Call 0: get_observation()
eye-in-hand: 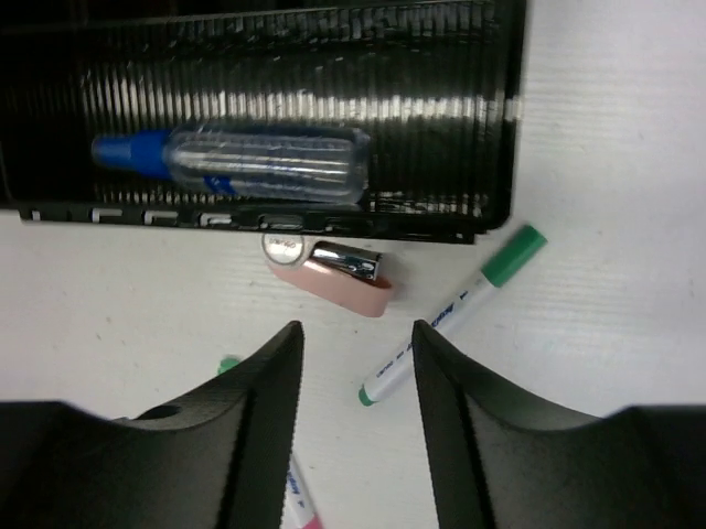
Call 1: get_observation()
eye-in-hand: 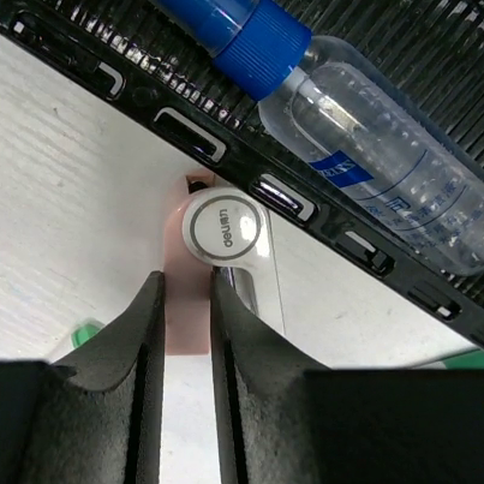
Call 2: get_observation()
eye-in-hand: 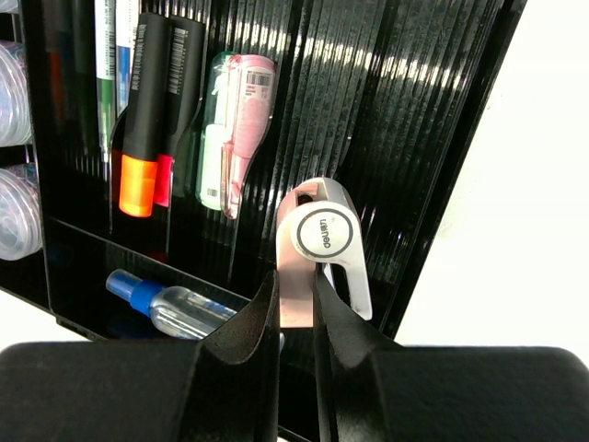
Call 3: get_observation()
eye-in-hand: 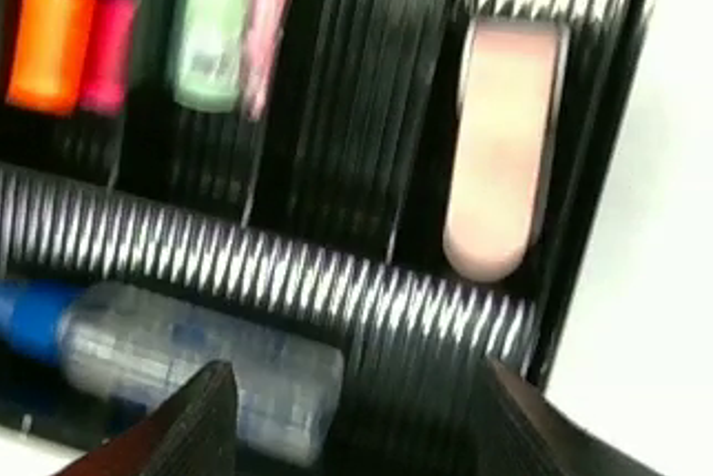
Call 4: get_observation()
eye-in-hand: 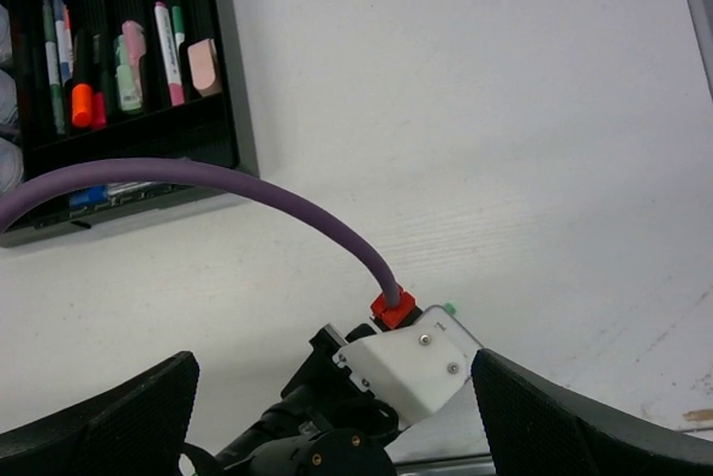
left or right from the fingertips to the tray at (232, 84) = left
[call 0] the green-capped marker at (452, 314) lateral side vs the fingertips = right
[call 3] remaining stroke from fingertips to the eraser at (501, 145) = 0.083 m
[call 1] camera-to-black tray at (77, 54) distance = 0.096 m
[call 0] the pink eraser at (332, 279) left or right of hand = left
